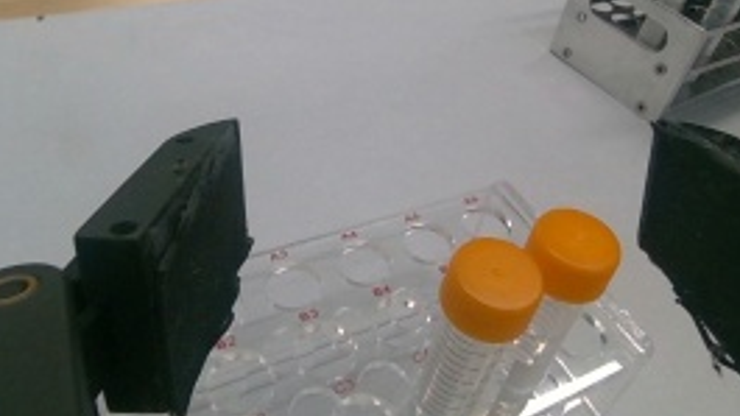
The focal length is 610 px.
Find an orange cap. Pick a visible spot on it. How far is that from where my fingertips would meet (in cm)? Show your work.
Where the fingertips would meet: pixel (435, 161), depth ≈ 11.2 cm
Orange cap: pixel (492, 286), depth ≈ 12.6 cm
Ahead = object depth − fingertip depth = 12.6 − 11.2 = 1.4 cm
Right of the fingertips ≈ 1.3 cm
Down from the fingertips ≈ 2.6 cm
Straight-line distance = √(ahead² + right² + down²) = √(1.4² + 1.3² + 2.6²) = 3.2 cm
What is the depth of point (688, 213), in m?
0.091
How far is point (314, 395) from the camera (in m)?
0.158
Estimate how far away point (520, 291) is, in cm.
12.7
